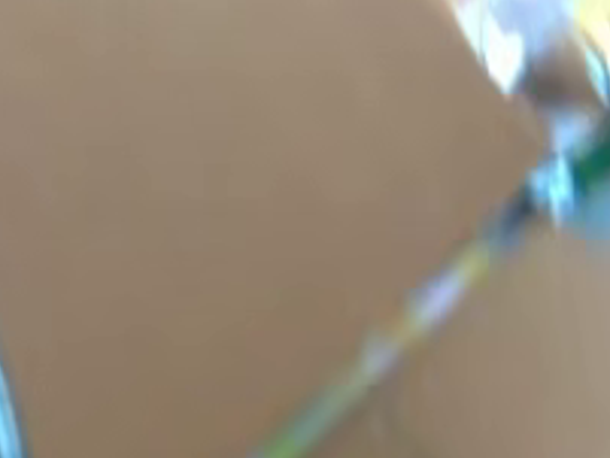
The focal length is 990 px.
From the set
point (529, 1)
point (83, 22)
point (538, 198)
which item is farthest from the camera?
point (529, 1)

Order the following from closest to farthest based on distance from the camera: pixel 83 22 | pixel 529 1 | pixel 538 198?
pixel 83 22 < pixel 538 198 < pixel 529 1

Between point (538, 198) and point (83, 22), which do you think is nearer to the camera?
point (83, 22)

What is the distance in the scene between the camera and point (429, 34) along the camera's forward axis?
80.8cm

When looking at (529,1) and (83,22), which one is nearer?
(83,22)

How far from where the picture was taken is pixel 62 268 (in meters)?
0.701

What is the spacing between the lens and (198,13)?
2.149 ft

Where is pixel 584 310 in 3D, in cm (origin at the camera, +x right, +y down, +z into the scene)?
(25.0, 8.0, 100.5)

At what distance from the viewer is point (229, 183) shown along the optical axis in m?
0.762

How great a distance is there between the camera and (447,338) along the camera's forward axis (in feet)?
3.456

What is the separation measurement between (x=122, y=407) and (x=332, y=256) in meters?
0.226

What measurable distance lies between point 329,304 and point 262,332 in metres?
0.076

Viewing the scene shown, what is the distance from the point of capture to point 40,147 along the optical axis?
2.069 feet

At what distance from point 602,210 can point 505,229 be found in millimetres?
88

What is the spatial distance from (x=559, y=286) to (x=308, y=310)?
254 millimetres

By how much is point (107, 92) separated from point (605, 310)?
557 mm

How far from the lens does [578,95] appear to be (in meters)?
1.096

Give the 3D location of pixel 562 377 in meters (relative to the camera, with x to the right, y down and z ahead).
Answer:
(0.231, 0.141, 0.989)

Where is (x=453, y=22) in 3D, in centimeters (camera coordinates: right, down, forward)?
(10.4, -15.3, 81.7)

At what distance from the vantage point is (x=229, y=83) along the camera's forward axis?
70.5cm

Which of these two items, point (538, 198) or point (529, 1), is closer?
point (538, 198)

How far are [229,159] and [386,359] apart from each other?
39.9cm

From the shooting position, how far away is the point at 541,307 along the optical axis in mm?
1025
